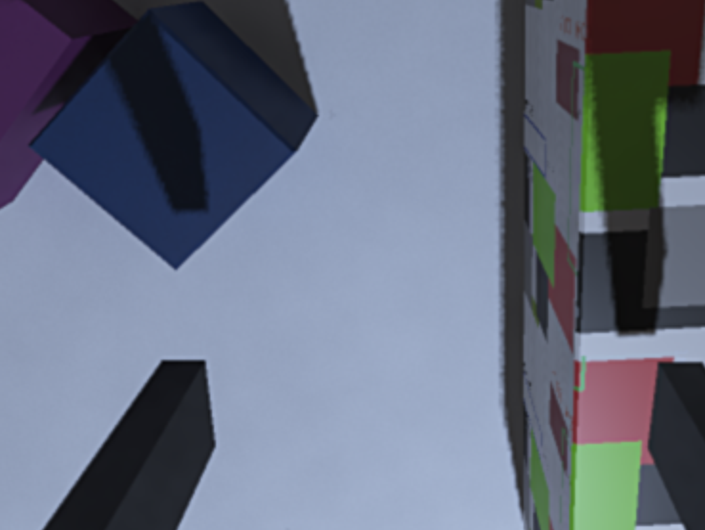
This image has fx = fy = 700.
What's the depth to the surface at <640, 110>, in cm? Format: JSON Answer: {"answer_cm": 10.8}
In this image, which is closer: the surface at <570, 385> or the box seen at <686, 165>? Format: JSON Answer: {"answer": "box seen at <686, 165>"}
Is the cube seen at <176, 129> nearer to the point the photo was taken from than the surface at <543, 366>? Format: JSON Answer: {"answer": true}
